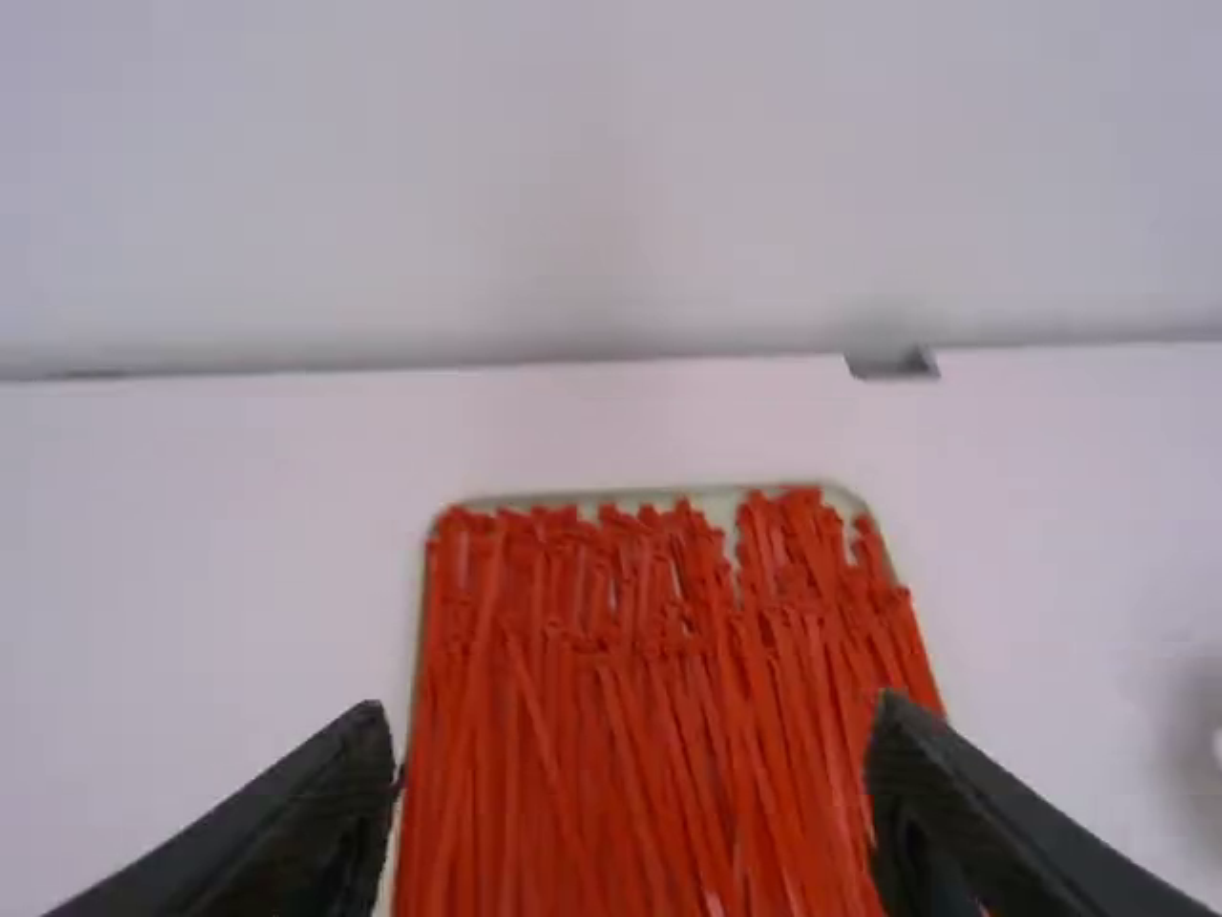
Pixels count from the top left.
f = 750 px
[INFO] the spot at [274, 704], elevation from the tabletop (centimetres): 0.0
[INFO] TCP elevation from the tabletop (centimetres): 25.3
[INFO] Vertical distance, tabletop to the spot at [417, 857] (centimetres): 0.0
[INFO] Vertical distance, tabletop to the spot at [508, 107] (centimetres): 17.2
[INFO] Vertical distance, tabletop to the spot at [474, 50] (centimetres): 20.2
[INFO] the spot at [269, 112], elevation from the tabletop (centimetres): 17.0
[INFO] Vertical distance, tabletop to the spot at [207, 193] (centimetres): 12.4
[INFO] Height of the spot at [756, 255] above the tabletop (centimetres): 7.5
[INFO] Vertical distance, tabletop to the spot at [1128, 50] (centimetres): 20.7
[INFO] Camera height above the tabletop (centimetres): 34.6
